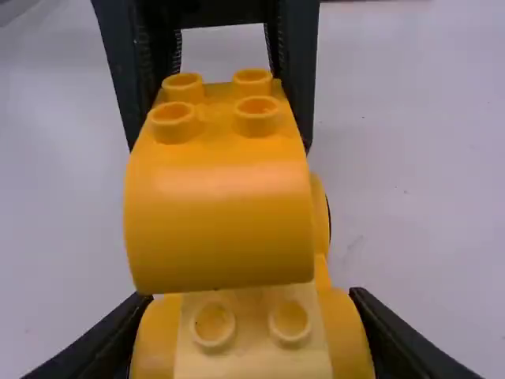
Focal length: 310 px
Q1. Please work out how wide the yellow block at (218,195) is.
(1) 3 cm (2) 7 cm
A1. 1

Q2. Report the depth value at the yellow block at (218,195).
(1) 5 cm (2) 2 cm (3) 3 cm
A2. 1

